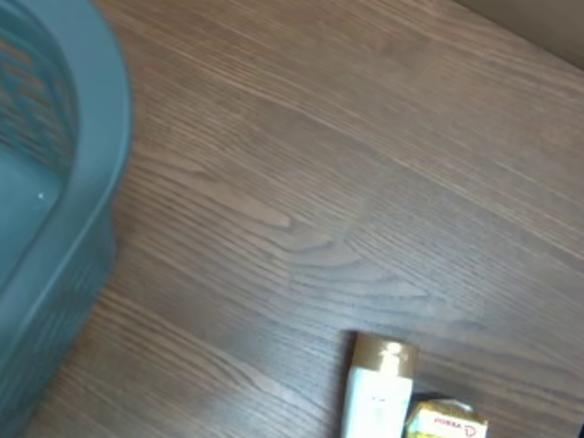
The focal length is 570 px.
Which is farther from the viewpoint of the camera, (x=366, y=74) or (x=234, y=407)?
(x=366, y=74)

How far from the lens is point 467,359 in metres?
0.479

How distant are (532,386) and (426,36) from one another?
0.321 metres

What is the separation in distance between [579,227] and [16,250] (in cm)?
47.1

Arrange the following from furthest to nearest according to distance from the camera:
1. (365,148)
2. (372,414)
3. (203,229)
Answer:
(365,148) → (203,229) → (372,414)

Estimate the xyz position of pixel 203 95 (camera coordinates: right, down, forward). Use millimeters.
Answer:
(-78, -106, 499)

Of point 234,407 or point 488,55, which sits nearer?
point 234,407

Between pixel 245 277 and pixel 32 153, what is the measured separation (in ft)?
0.620

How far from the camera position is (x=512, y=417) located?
1.554 feet

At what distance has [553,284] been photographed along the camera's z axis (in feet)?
1.646

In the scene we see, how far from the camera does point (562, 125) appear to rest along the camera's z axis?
53.3cm

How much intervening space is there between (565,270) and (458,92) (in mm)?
182

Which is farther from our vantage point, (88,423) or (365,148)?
(365,148)

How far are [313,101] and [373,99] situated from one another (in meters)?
0.054

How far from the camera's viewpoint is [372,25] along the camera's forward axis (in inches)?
20.92

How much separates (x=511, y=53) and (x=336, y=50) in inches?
6.38

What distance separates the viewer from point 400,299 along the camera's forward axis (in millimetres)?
482

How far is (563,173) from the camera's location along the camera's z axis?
0.524 metres

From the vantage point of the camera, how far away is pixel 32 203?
42.7 centimetres

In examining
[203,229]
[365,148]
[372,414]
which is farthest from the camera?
[365,148]

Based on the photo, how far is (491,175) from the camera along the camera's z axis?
20.30 inches

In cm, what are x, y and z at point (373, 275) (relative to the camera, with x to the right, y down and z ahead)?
(6.8, 4.8, 48.4)

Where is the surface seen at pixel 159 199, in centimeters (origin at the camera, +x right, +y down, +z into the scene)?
(-11.2, -1.6, 47.5)
